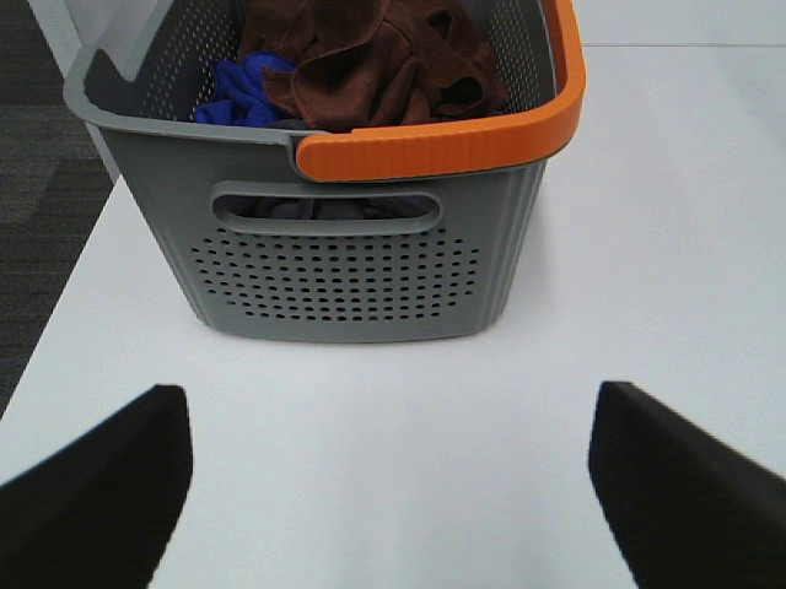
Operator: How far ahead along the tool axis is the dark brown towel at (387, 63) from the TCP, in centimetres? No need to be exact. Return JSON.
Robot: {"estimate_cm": 35}
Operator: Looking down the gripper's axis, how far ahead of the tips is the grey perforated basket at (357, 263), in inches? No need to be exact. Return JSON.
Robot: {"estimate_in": 9}
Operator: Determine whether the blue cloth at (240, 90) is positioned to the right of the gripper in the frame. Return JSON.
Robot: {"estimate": false}
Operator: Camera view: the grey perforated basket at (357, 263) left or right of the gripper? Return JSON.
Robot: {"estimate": "left"}
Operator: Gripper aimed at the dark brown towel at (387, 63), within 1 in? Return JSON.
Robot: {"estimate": false}
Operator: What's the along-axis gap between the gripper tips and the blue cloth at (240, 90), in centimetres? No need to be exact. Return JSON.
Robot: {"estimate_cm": 40}
